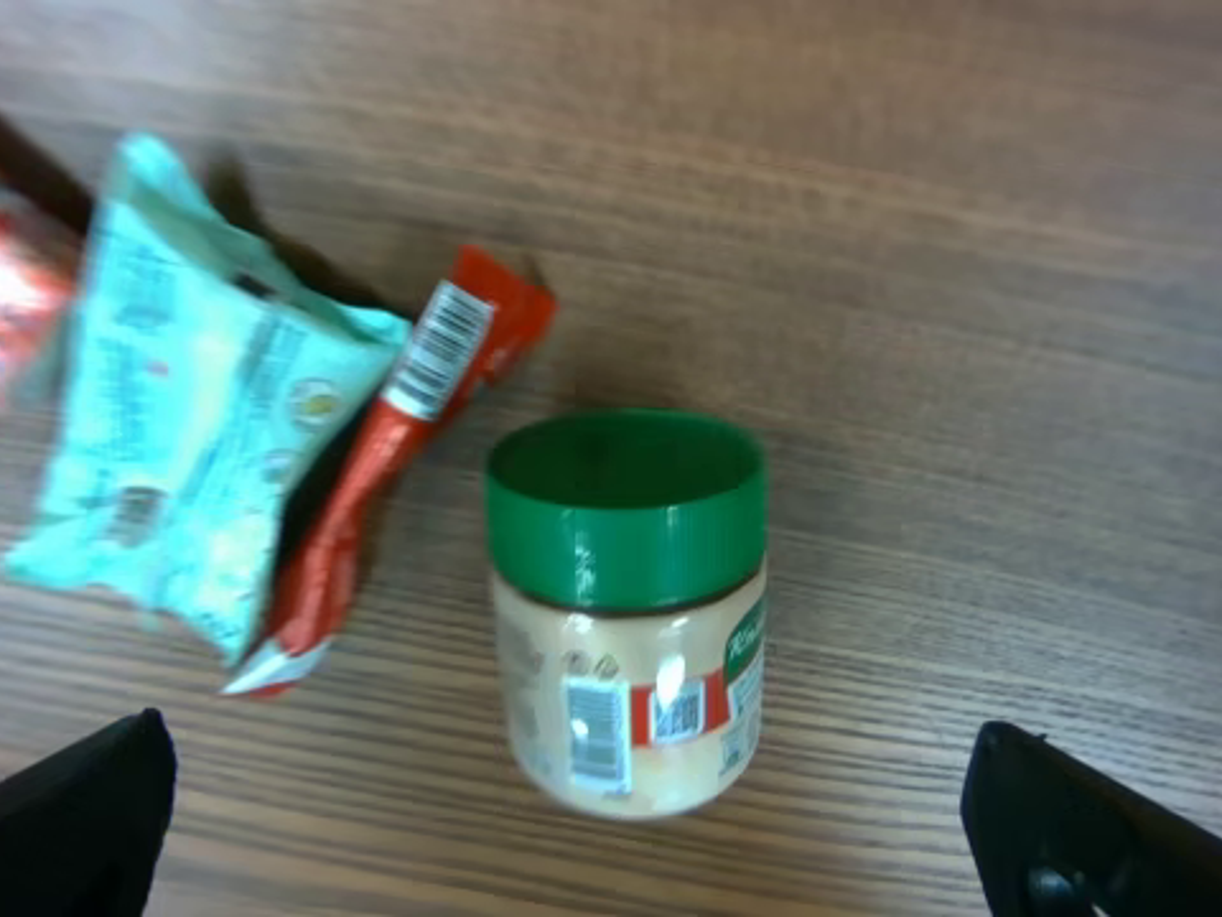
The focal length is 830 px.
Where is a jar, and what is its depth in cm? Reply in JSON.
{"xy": [622, 487], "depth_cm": 17.1}
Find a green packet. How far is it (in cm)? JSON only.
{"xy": [227, 365], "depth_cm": 18.8}
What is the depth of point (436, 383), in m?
0.202
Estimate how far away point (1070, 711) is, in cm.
25.0
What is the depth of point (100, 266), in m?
0.193
